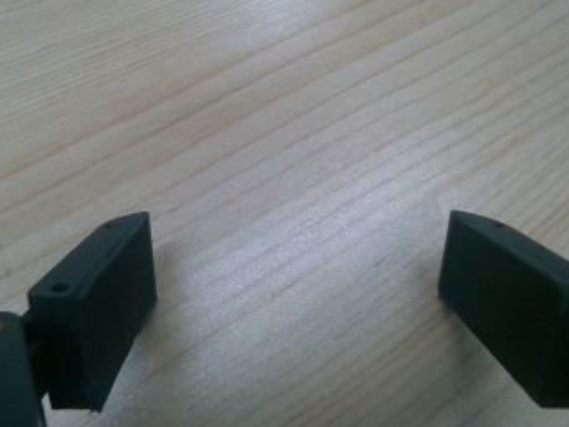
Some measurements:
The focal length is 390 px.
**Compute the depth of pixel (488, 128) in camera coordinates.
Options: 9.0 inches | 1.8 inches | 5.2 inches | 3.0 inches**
5.2 inches

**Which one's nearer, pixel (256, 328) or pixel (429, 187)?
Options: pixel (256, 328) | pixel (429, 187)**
pixel (256, 328)

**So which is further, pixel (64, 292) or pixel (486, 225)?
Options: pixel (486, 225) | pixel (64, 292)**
pixel (486, 225)

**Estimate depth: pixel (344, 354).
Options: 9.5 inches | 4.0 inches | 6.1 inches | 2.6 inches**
4.0 inches

